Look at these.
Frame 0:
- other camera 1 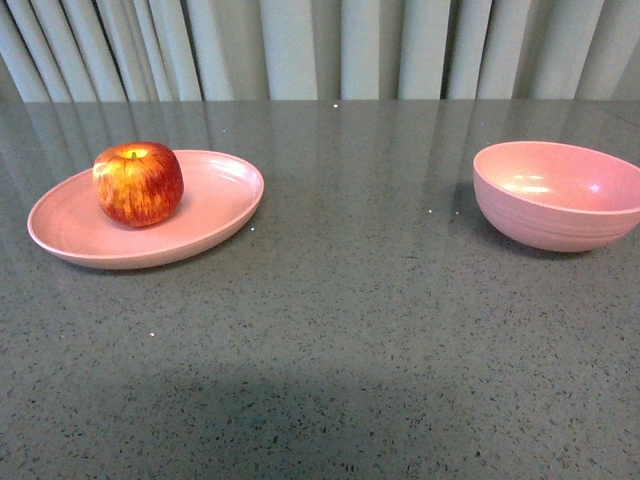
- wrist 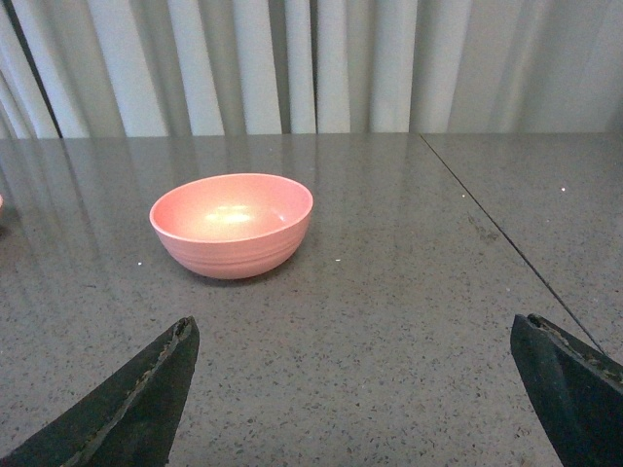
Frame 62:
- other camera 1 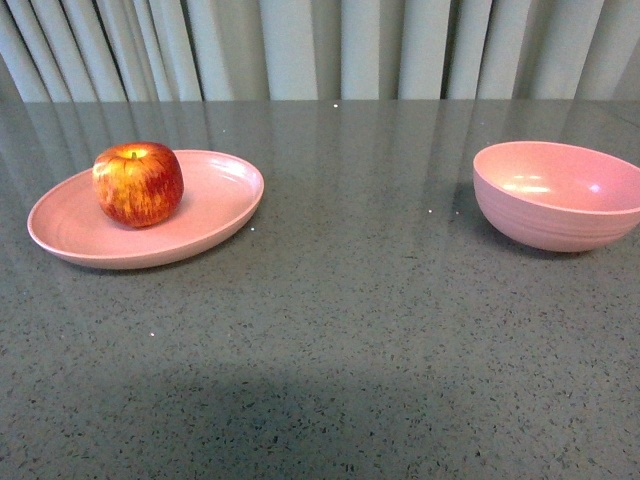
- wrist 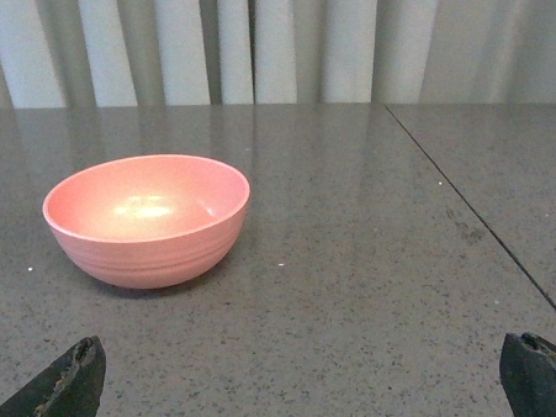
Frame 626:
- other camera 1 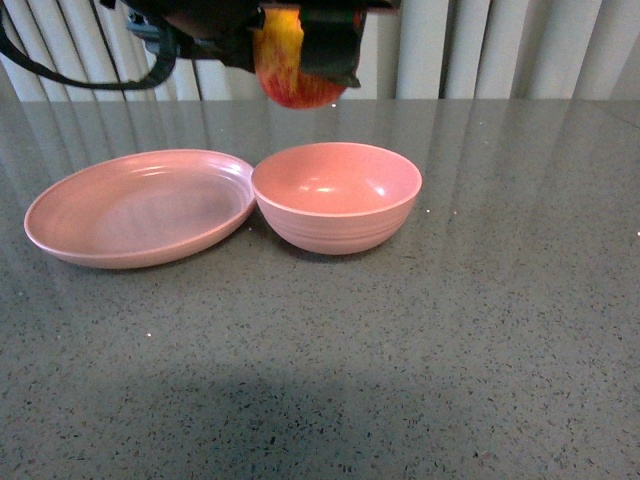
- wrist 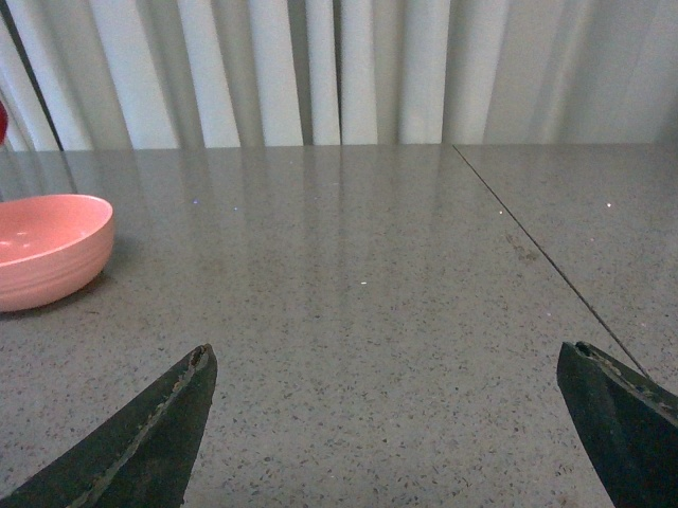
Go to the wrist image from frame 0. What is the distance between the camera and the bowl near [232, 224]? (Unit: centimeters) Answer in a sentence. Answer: The range from the camera to the bowl near [232, 224] is 40.4 cm.
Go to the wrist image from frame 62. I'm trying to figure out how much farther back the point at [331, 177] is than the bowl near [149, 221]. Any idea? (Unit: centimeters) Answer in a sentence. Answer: The point at [331, 177] is more remote from the camera than the bowl near [149, 221] by 9.8 cm.
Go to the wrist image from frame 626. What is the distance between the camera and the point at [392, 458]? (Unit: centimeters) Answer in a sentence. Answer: The range from the camera to the point at [392, 458] is 21.4 cm.
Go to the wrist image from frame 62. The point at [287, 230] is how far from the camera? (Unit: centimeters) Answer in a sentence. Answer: The point at [287, 230] is at a depth of 39.9 cm.
